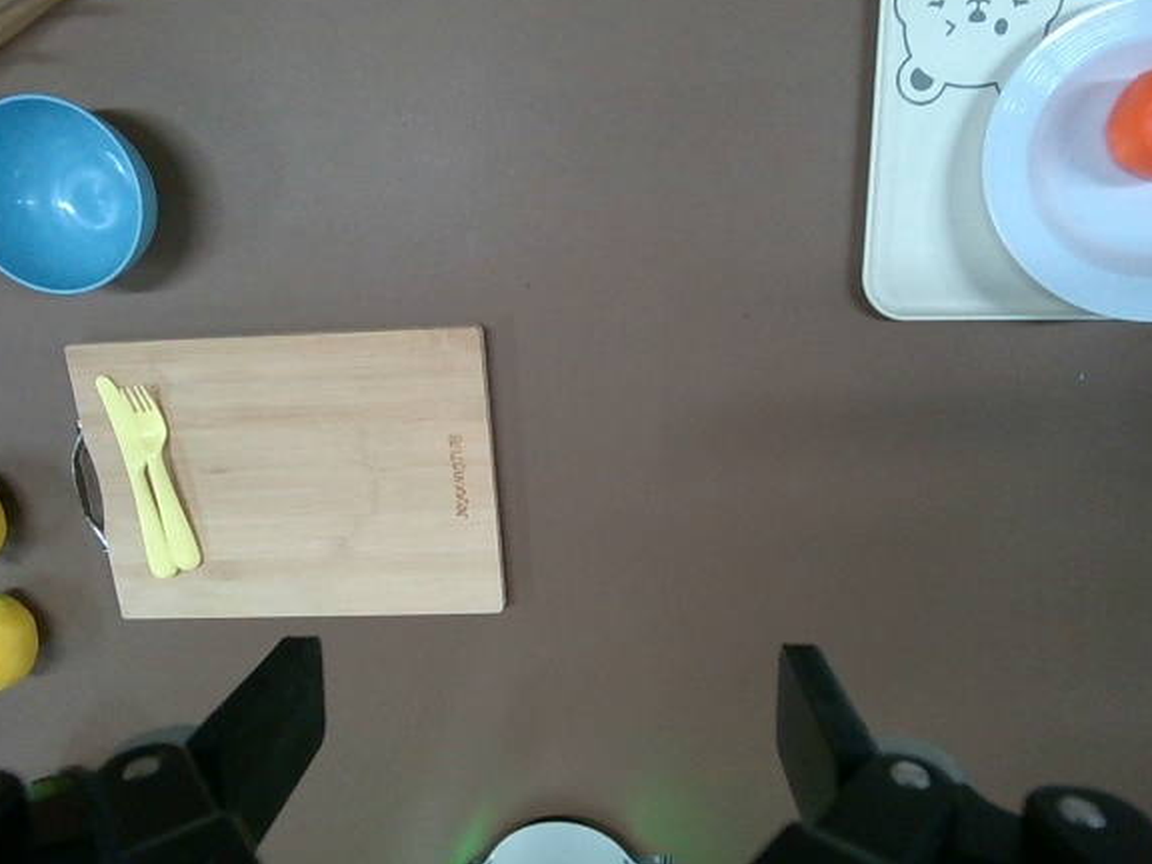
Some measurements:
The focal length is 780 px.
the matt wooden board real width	323 mm
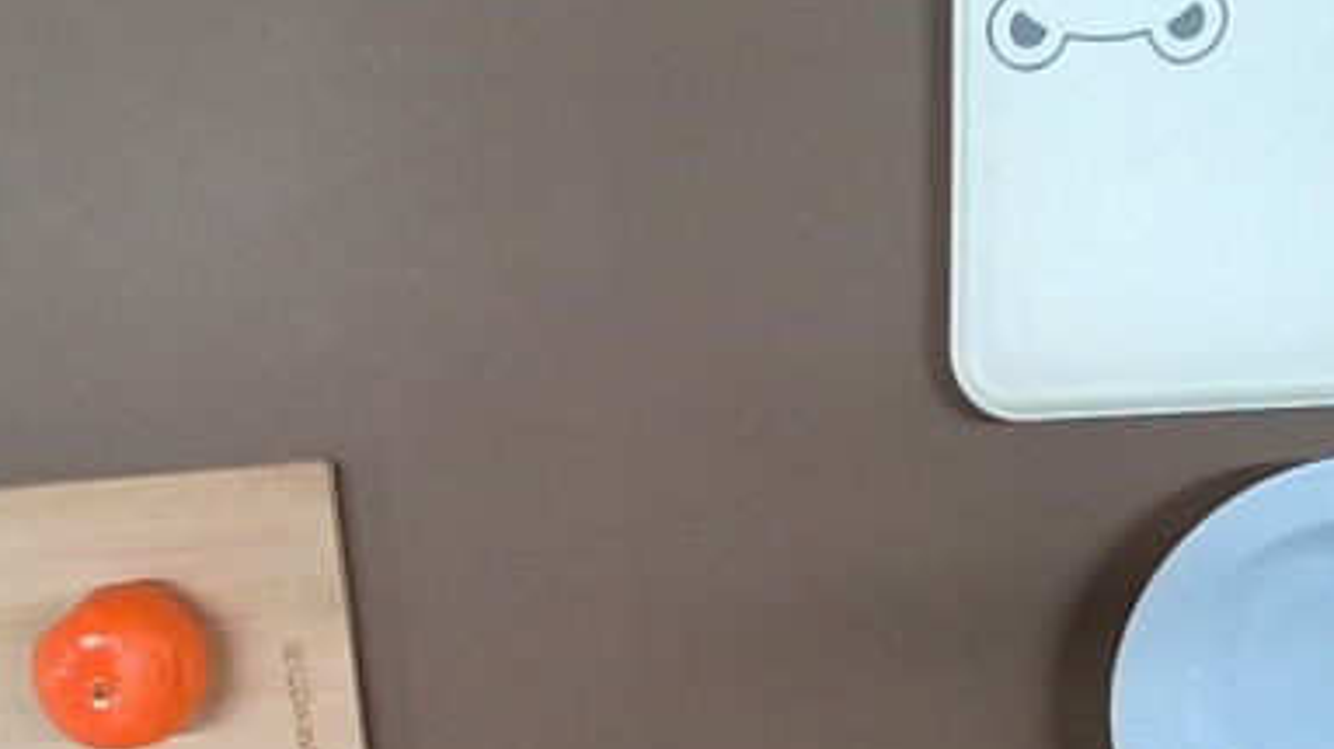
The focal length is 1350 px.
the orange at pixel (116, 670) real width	74 mm
